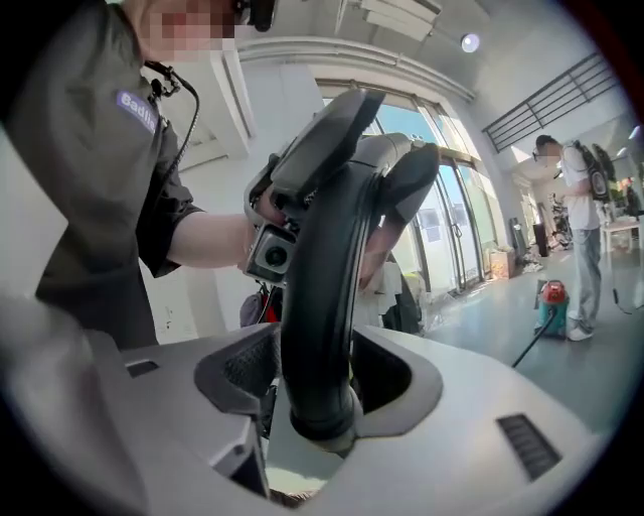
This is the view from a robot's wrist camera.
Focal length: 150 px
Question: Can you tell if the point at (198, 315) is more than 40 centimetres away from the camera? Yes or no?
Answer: Yes

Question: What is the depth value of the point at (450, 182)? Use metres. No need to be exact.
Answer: 2.10 metres

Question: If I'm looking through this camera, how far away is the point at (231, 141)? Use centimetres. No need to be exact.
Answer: 116 centimetres

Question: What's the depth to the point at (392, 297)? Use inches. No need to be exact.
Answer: 40 inches

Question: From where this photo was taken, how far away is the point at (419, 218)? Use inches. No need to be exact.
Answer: 77 inches

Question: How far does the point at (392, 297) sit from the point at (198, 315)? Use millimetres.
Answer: 1477 millimetres

